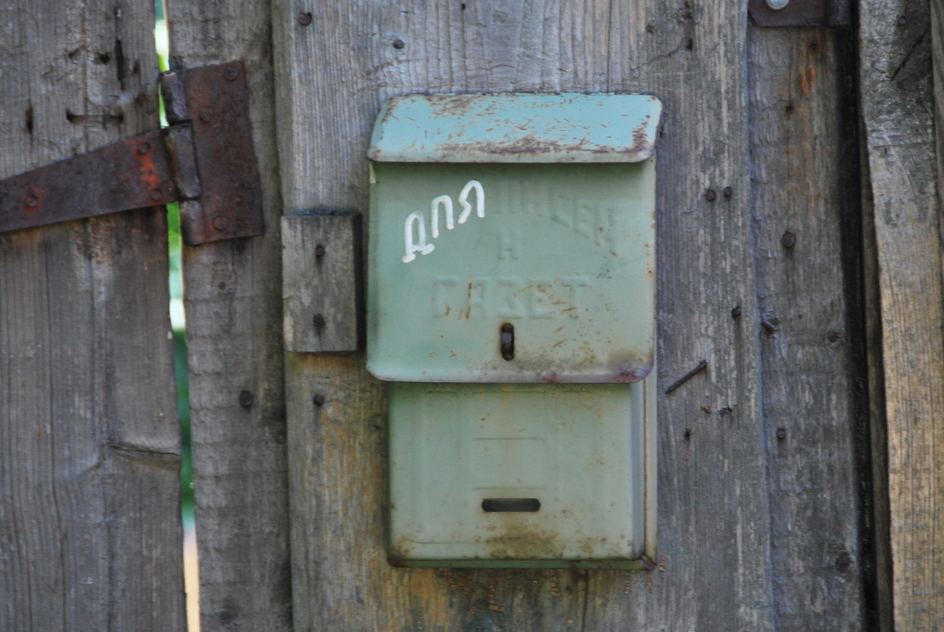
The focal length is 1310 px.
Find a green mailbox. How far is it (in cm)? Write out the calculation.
Location: (514, 325)
Endpoints: (507, 95), (526, 563)
Size in pixels = √((526 − 507)² + (563 − 95)²) = 468 px
Actual size ≈ 37.8 cm
Distance = focal length × actual size / size in pixels = 1310 × 37.8 / 468 = 105.8 cm
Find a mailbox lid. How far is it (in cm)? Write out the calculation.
Location: (514, 130)
Endpoints: (373, 133), (656, 128)
Size in pixels = √((656 − 373)² + (133 − 128)²) = 283 px
Actual size ≈ 23.0 cm
Distance = focal length × actual size / size in pixels = 1310 × 23.0 / 283 = 106.5 cm
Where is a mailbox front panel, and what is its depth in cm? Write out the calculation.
Location: (509, 271)
Endpoints: (371, 274), (651, 271)
Size in pixels = √((651 − 371)² + (274 − 271)²) = 280 px
Actual size ≈ 22.5 cm
Distance = focal length × actual size / size in pixels = 1310 × 22.5 / 280 = 105.3 cm
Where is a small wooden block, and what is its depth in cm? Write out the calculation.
Location: (322, 282)
Endpoints: (321, 215), (322, 350)
Size in pixels = √((322 − 321)² + (350 − 215)²) = 135 px
Actual size ≈ 11.6 cm
Distance = focal length × actual size / size in pixels = 1310 × 11.6 / 135 = 112.6 cm
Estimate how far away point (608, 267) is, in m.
1.048
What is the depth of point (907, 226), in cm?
112.1
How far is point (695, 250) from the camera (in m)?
1.143
